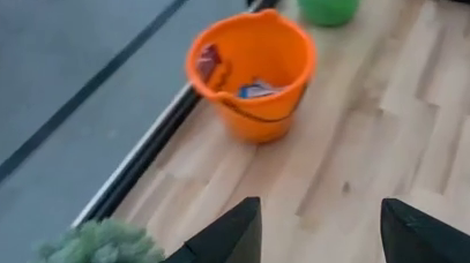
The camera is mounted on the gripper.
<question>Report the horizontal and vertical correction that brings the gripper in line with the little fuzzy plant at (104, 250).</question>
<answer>left: 18.8cm and down: 15.9cm</answer>
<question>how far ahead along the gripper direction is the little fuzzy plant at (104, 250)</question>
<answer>around 20.6cm</answer>
